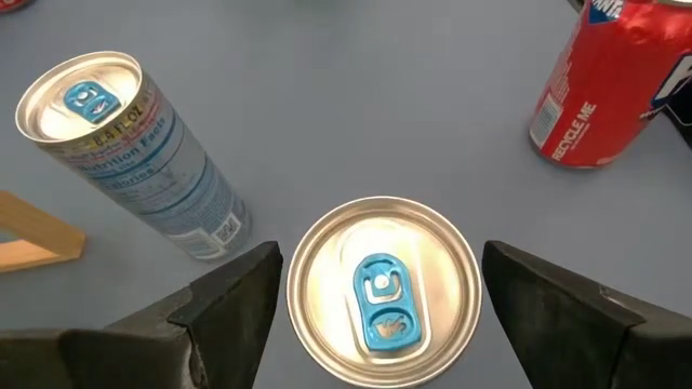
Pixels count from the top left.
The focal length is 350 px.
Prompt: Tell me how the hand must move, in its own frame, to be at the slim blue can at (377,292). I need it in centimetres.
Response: 0.2 to the left, 0.0 down, 1.7 back

